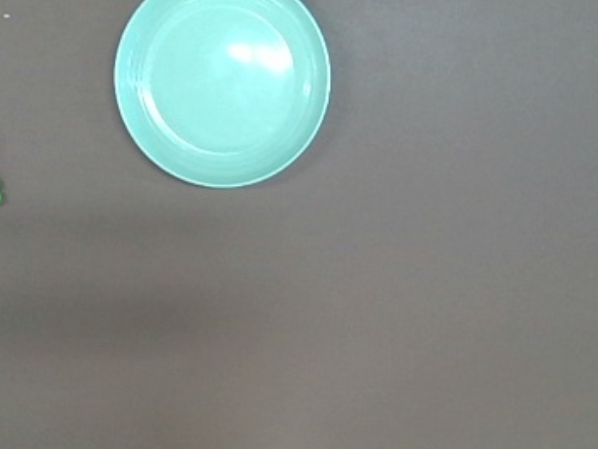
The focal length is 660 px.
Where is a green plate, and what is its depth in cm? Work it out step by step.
Pixel: (221, 65)
Edge pixels: (116, 77), (329, 77)
Apparent size = 329 - 116 = 213 px
Physical size ≈ 20.0 cm
Depth = focal length · physical size / apparent size = 660 · 20.0 / 213 = 62.0 cm
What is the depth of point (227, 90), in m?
0.624
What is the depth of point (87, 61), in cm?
62.3
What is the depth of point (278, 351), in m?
0.675
